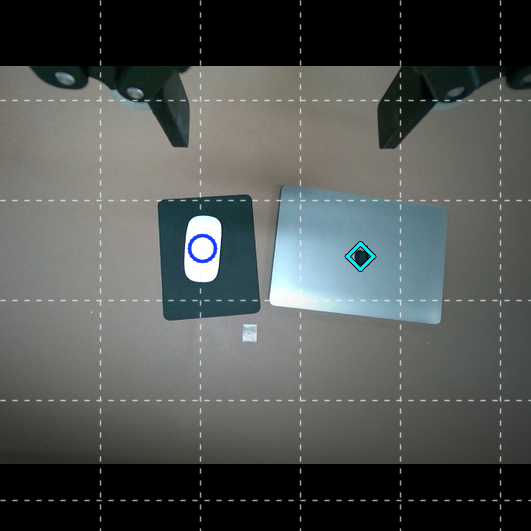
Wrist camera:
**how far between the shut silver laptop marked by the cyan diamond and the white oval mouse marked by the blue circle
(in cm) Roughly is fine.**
Estimated: 27 cm.

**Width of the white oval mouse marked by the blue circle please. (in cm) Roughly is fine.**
Around 6 cm across.

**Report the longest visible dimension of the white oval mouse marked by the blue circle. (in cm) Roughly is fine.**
around 12 cm

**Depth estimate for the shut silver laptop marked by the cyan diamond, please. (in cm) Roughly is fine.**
It's 56 cm away.

